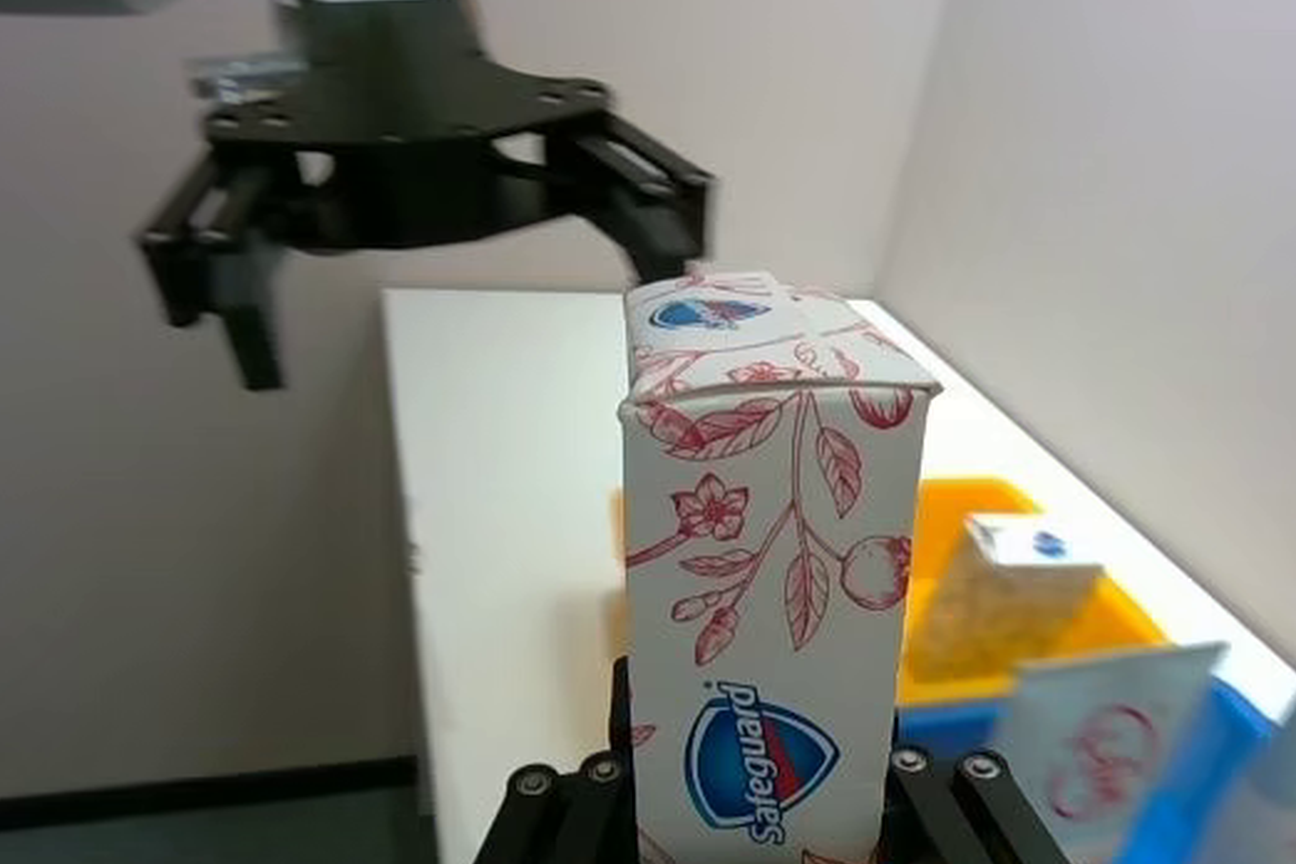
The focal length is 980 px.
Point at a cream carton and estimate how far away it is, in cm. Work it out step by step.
Pixel: (765, 607)
Endpoints: (624, 585), (907, 585)
Apparent size = 907 - 624 = 283 px
Actual size ≈ 3.8 cm
Distance from the camera = focal length · actual size / apparent size = 980 · 3.8 / 283 = 13.2 cm
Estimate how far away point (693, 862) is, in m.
0.14
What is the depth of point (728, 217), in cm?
92.3
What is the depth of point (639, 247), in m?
0.23
